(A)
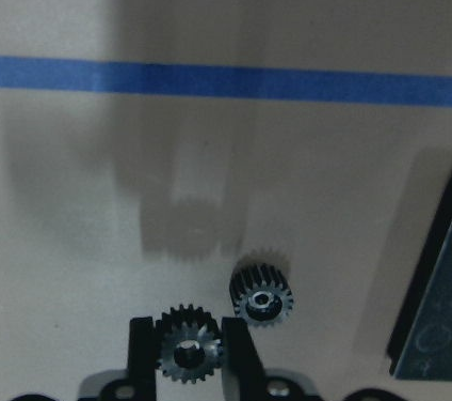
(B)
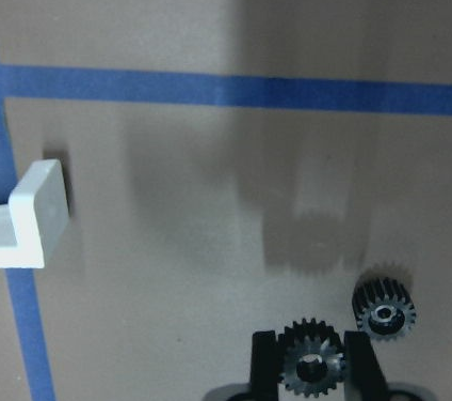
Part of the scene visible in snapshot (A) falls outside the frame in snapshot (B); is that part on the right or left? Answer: Right
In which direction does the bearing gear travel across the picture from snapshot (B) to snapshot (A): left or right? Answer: Left
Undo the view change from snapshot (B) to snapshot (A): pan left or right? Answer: Left
